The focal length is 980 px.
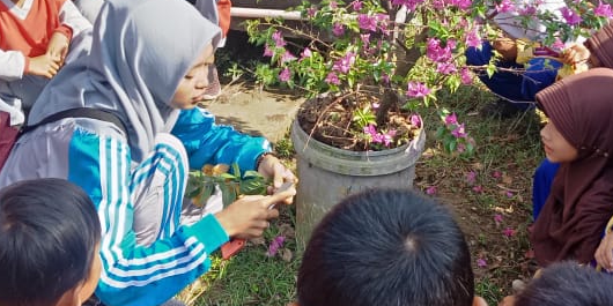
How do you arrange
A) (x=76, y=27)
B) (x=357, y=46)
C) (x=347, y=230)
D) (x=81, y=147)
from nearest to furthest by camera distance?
(x=347, y=230) < (x=81, y=147) < (x=357, y=46) < (x=76, y=27)

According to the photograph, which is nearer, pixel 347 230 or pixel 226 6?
pixel 347 230

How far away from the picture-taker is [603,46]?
349 centimetres

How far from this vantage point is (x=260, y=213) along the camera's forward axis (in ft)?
9.66

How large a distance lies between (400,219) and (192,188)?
1627 millimetres

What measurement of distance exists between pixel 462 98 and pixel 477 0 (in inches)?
54.3

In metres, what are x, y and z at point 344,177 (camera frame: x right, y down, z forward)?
(0.12, 0.08, 3.18)

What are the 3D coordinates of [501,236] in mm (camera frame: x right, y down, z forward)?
(729, 311, 3674)

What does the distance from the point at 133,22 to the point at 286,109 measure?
5.93 ft

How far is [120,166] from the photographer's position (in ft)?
8.83

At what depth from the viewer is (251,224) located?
2.93 m

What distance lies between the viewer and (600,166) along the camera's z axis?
10.3ft

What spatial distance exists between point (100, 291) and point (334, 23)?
42.9 inches

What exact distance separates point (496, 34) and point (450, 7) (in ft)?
0.78

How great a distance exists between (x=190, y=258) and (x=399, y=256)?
1.41 m

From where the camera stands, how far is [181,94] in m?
2.84

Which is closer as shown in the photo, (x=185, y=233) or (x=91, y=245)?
(x=91, y=245)

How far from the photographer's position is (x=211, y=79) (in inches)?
170

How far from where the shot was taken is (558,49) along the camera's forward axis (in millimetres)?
3324

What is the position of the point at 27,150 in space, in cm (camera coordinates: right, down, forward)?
(-79, -1, 277)

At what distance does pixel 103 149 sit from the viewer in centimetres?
266

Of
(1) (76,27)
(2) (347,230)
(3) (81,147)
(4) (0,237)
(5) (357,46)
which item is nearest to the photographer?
(2) (347,230)

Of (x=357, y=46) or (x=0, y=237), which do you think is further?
(x=357, y=46)
